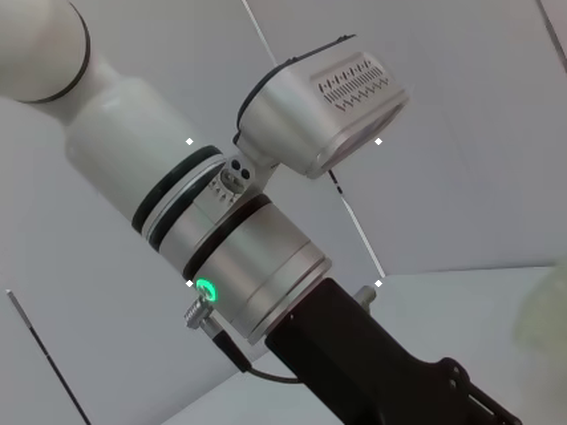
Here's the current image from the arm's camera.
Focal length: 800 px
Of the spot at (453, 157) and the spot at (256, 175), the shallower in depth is the spot at (256, 175).
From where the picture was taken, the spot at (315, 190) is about 1009 millimeters away.
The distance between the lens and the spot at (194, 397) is 936 millimeters.
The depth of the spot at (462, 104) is 769 millimeters.
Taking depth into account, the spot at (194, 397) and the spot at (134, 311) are 125 millimeters apart.
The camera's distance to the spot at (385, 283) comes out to 1000 millimeters.
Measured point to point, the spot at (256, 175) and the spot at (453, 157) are 473 millimeters apart.
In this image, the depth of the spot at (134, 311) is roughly 916 millimeters.
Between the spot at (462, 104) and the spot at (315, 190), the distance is 283 millimeters.
